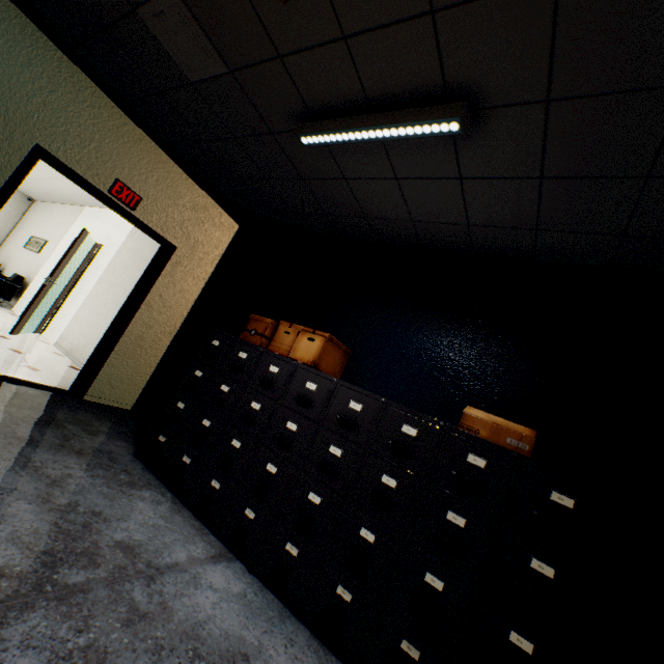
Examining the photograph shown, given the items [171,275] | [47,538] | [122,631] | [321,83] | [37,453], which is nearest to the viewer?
[122,631]

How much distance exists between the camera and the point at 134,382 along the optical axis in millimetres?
4305

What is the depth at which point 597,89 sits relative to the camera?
5.04ft

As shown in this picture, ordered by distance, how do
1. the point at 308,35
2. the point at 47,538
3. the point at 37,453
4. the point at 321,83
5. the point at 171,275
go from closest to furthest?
the point at 47,538 < the point at 308,35 < the point at 321,83 < the point at 37,453 < the point at 171,275

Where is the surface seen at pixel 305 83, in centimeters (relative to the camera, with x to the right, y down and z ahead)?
(-17, -164, 219)

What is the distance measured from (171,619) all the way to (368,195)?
3.09 meters

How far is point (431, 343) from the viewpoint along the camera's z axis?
9.51 feet

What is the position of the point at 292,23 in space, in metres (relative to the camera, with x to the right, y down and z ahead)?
(-0.23, -1.74, 1.87)

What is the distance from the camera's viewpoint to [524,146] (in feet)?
6.34

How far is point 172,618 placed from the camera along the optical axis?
4.87 ft

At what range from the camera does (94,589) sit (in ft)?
4.73

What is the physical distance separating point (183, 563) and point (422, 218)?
119 inches

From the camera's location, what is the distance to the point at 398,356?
9.80 ft

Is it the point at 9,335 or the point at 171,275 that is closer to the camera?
the point at 171,275

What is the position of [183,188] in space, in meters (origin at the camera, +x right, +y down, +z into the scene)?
(-1.87, -1.81, 4.18)

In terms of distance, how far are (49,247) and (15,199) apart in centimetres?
406

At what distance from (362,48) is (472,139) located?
2.68 feet

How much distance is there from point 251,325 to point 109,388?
2.30 meters

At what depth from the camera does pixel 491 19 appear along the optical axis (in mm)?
1471

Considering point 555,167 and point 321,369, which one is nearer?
point 555,167

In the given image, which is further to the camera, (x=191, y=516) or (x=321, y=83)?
(x=191, y=516)

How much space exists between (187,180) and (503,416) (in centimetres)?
435

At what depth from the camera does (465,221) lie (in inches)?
107
